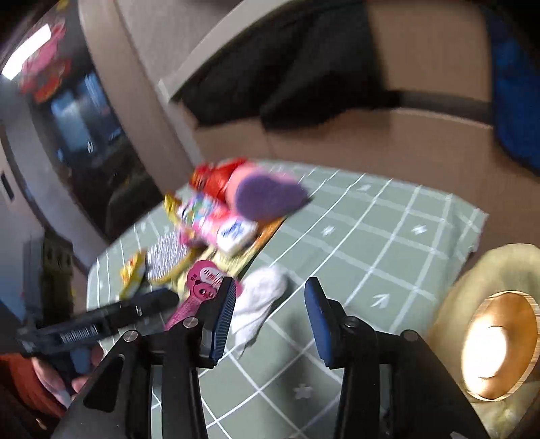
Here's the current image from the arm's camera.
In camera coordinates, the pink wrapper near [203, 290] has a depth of 191 millimeters.
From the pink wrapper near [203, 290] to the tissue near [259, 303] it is 57 millimeters.
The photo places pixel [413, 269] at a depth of 156 millimeters.
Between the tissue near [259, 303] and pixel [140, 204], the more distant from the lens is pixel [140, 204].
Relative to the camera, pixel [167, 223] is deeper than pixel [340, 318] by 322 millimeters.
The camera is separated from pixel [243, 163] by 357 millimeters.
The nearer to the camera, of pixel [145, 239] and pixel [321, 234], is pixel [321, 234].
